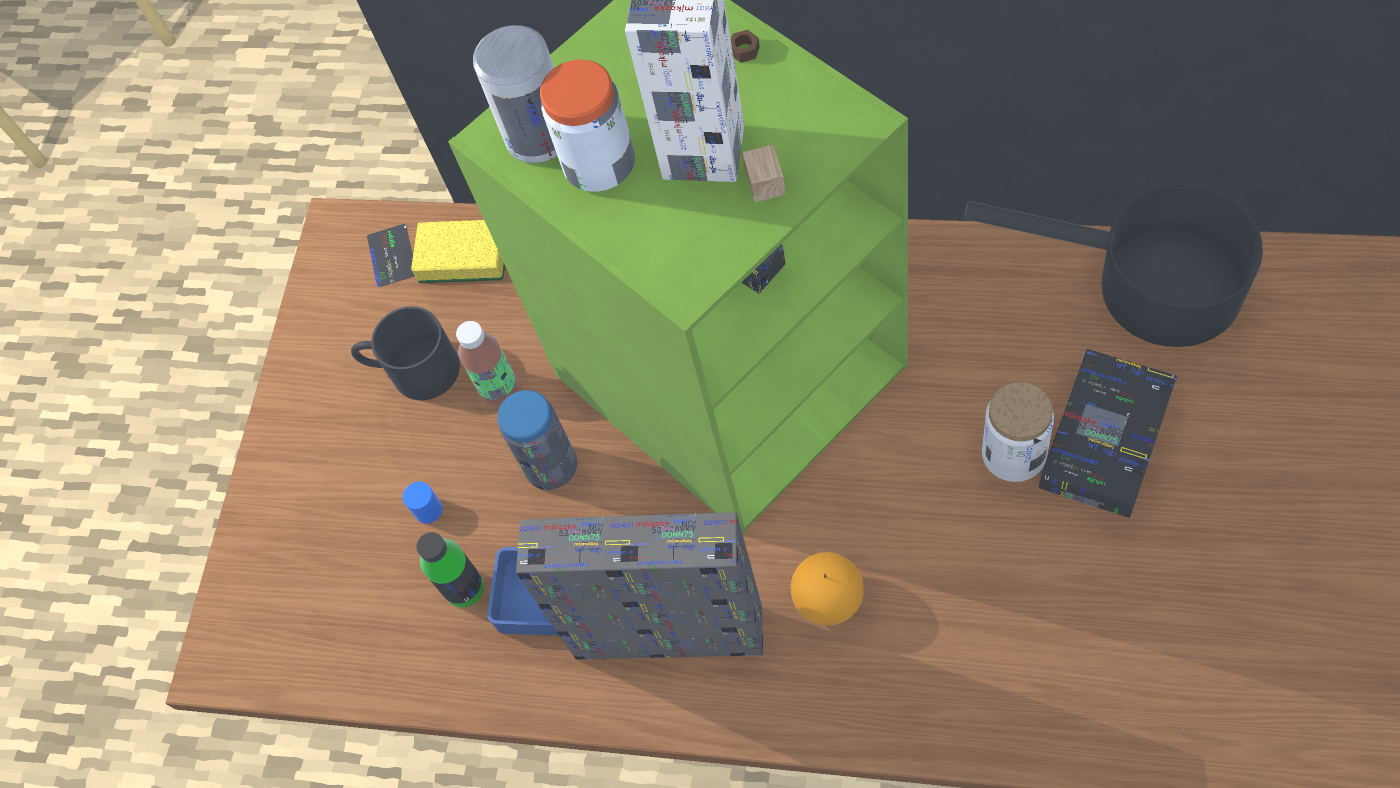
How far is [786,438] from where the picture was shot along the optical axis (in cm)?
173.1

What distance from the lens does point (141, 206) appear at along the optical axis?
118.19 inches

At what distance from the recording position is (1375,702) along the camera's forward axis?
1.518 metres

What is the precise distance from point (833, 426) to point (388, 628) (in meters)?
0.568

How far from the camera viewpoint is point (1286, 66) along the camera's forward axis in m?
2.005

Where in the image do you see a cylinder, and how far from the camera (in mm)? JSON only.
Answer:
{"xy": [422, 502], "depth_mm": 1710}

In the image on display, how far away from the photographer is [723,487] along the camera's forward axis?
1.582 metres

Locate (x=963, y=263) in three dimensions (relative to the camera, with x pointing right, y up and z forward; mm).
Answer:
(326, 162, 1816)

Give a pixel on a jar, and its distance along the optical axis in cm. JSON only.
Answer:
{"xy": [1017, 431], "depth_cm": 157.4}

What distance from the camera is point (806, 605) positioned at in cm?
158.2

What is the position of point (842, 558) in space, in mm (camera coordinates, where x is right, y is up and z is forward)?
(155, -179, 1598)

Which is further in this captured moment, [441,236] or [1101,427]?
[441,236]

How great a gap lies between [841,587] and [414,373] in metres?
0.579

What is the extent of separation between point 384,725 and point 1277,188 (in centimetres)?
154.1

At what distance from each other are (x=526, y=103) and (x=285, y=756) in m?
1.528

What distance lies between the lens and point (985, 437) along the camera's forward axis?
1.637 meters

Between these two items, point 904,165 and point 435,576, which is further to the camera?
point 435,576

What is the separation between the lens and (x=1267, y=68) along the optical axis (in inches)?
79.27

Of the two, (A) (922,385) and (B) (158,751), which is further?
(B) (158,751)
